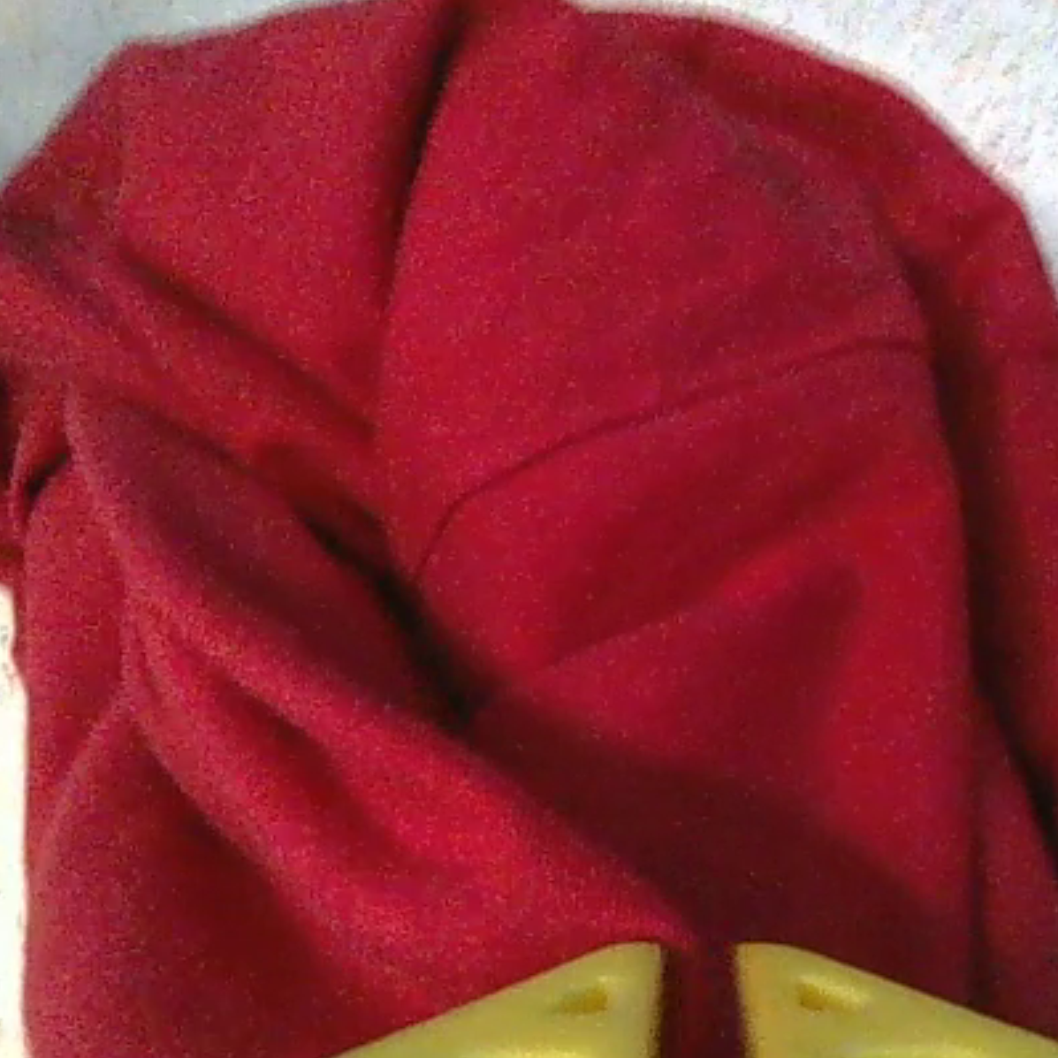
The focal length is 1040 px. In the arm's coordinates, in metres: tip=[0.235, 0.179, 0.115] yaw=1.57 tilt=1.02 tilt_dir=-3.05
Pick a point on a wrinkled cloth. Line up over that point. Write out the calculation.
Wrinkled cloth: pixel (502, 417)
Spot straight below the gripper: (700, 998)
Offset right in the image ≈ -0.031 m
Offset up in the image ≈ 0.085 m
Image right, in the arm's axes = (cos(yaw), sin(yaw)) = (cos(1.57), sin(1.57)) = (0.001, 1.000)
Image up, in the arm's axes = (-sin(yaw), cos(yaw)) = (-1.000, 0.001)
Move = offset right × image right + offset up × image up = -0.031 × (0.001, 1.000) + 0.085 × (-1.000, 0.001) = (-0.085, -0.031) m
New position = tip + move = (0.235, 0.179) + (-0.085, -0.031) = (0.150, 0.148) m
Length of the move = √((-0.085)² + (-0.031)²) = 0.090 m
Already lined up (within 0.02 m)? 0.090 ≥ 0.02, so no
